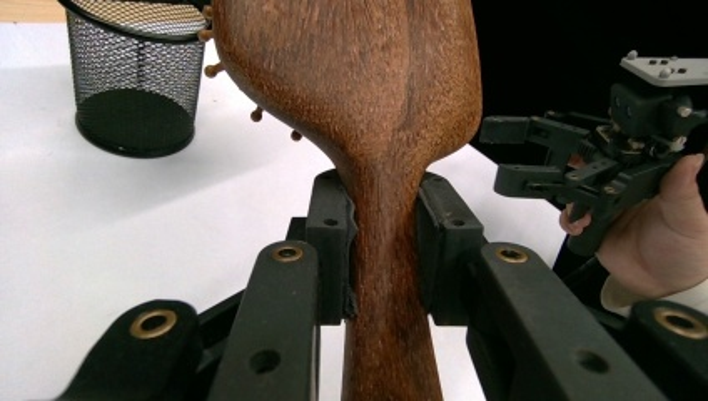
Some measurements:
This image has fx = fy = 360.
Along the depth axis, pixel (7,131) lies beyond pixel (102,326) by 58 mm.
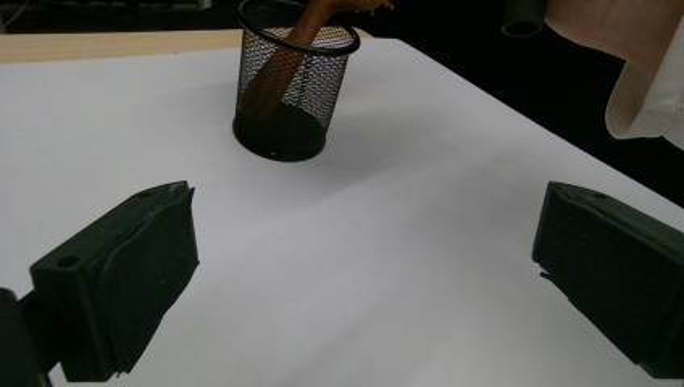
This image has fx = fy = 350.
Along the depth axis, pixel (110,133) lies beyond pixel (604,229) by 191 mm.
